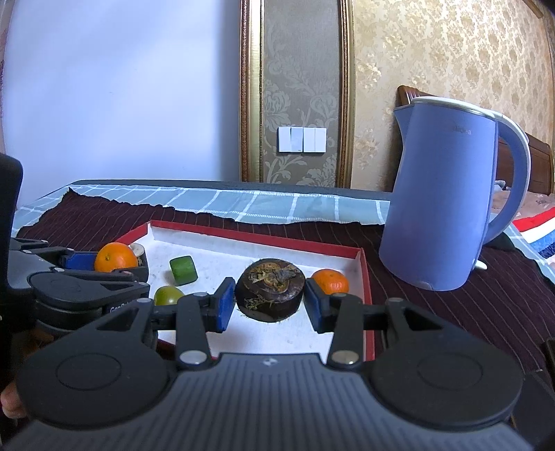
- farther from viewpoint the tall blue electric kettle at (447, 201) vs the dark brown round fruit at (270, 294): The tall blue electric kettle.
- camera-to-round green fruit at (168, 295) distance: 23.0 cm.
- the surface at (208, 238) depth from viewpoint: 35.9 cm.
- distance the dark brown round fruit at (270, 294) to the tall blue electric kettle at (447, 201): 24.3 cm.
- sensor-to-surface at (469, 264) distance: 26.5 cm.
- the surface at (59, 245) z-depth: 36.4 cm.
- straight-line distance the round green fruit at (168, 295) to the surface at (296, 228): 24.8 cm.
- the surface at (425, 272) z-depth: 27.7 cm.
